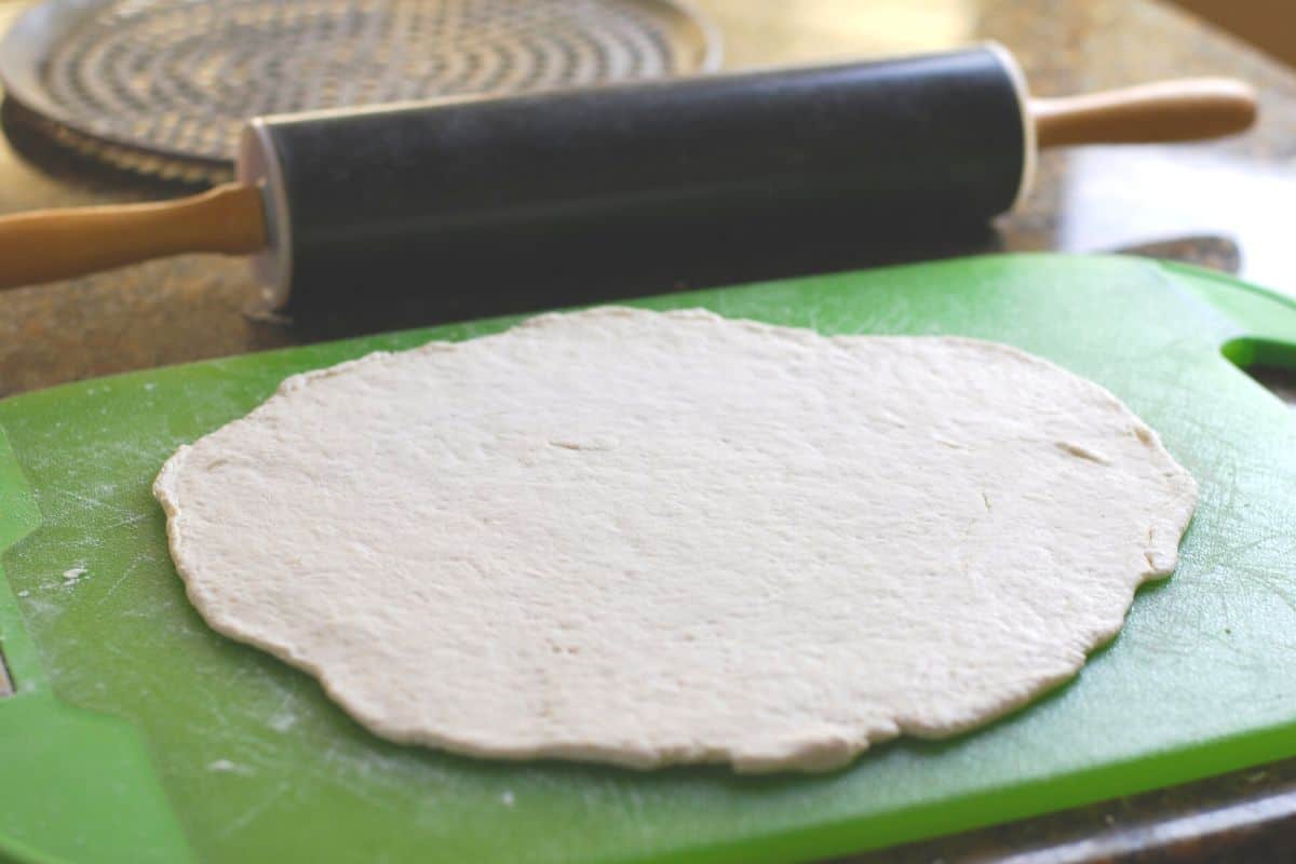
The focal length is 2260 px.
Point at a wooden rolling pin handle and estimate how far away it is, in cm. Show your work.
Location: (1147, 115)
Edges: (1036, 124), (1253, 104)
Size in the image = √((1253 − 1036)² + (124 − 104)²) = 218 px
Actual size ≈ 7.9 cm
Depth = focal length × actual size / size in the image = 2260 × 7.9 / 218 = 81.9 cm
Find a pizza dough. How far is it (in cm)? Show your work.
Location: (675, 534)
Edges: (170, 534), (1180, 526)
Size in the image = √((1180 − 170)² + (534 − 526)²) = 1010 px
Actual size ≈ 27.6 cm
Depth = focal length × actual size / size in the image = 2260 × 27.6 / 1010 = 61.8 cm
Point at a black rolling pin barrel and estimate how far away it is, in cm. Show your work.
Location: (640, 157)
Edges: (265, 196), (1023, 124)
Size in the image = √((1023 − 265)² + (196 − 124)²) = 761 px
Actual size ≈ 25.1 cm
Depth = focal length × actual size / size in the image = 2260 × 25.1 / 761 = 74.5 cm
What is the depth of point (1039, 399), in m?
0.679
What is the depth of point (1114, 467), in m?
0.649
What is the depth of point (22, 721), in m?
0.563
